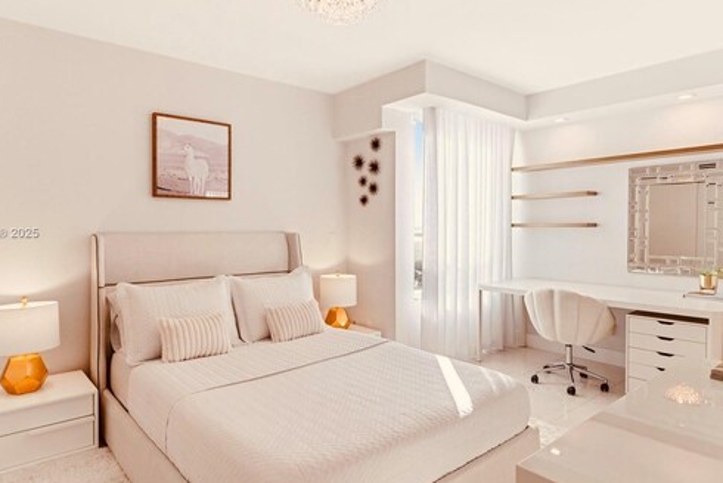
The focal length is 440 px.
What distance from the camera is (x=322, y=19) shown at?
265 cm

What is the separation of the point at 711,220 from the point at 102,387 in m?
4.67

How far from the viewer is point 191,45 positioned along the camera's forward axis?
299 cm

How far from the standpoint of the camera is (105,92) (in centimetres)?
288

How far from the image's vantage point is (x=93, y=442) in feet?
8.03

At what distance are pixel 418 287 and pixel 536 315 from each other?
1081 millimetres

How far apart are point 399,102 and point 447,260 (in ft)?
4.85

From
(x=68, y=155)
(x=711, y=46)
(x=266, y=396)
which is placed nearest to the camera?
(x=266, y=396)

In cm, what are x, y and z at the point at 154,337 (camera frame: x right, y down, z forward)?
(-120, 55, 245)

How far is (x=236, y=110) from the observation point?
355 cm

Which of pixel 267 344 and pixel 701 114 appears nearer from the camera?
pixel 267 344

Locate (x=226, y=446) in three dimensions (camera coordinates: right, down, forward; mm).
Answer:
(-481, 724, 1533)

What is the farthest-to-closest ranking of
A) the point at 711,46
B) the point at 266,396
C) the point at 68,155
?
the point at 711,46 → the point at 68,155 → the point at 266,396

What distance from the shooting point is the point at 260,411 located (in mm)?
1779

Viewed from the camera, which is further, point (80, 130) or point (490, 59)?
point (490, 59)

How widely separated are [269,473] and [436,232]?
9.57 ft

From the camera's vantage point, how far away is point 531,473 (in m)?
0.82

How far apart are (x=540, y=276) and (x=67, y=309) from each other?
4359 mm

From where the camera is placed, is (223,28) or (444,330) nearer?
(223,28)

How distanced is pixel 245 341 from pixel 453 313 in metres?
2.09

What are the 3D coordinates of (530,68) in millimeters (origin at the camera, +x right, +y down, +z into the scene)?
(1356, -1406, 3701)

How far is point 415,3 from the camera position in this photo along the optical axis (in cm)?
255

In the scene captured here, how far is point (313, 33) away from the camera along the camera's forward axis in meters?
2.89
